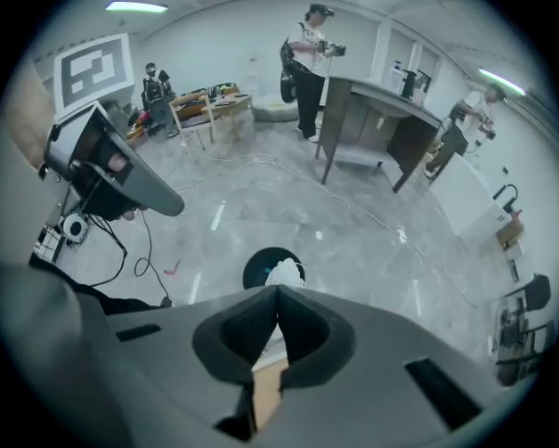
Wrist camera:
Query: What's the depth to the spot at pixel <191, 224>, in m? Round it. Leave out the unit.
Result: 0.82
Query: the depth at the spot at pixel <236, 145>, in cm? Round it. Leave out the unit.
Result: 138
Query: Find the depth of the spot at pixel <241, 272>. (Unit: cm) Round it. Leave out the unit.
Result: 67
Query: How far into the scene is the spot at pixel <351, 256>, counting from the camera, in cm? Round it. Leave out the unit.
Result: 71
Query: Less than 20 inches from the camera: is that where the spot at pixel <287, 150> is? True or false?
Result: False.
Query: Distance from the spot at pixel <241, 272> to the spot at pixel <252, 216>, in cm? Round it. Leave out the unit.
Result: 36
